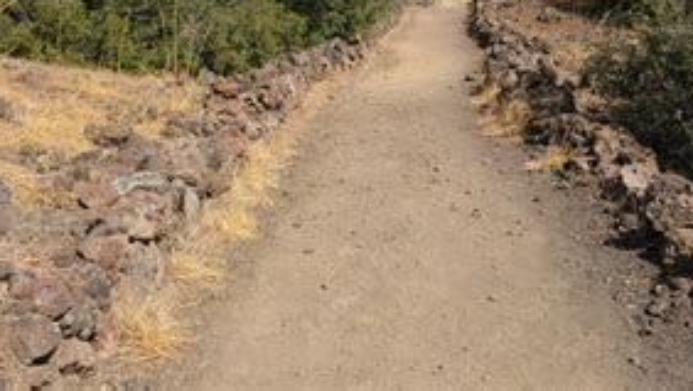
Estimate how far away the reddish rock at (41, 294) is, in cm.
473.0
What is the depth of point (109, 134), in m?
7.818
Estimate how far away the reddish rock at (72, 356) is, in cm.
471.1
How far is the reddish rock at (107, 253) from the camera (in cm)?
542.6
